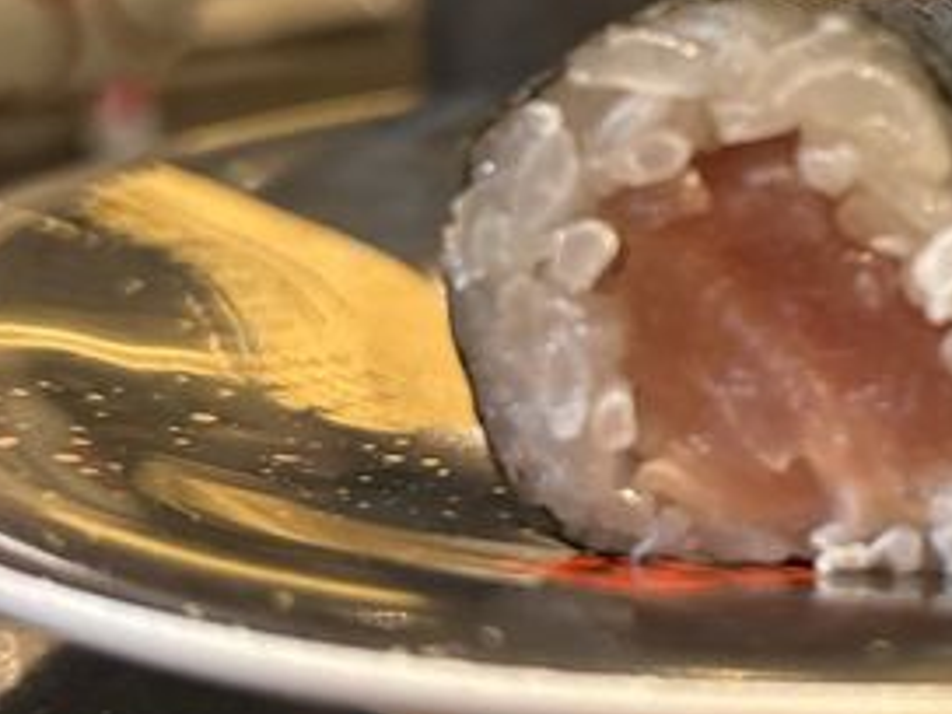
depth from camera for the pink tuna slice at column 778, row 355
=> approx. 7.2 inches
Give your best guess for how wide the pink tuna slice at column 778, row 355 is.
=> approx. 0.6 inches
